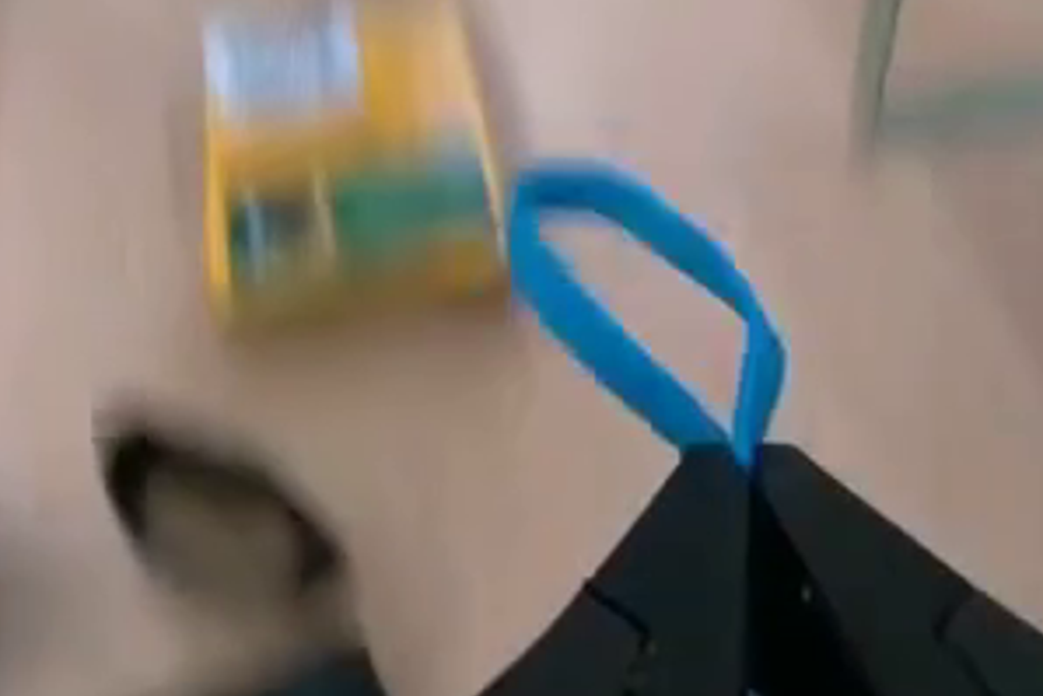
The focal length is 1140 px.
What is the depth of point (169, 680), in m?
0.211
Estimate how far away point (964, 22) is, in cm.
34.4
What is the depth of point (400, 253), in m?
0.266
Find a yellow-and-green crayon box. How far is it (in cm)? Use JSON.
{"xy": [351, 152], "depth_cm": 29.0}
